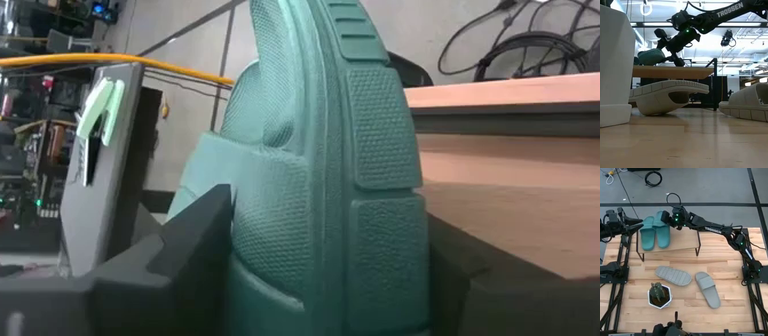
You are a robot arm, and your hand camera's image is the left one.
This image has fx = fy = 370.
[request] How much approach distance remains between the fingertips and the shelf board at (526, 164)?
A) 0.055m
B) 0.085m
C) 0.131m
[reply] C) 0.131m
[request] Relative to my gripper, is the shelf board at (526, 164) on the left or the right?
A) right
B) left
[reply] A) right
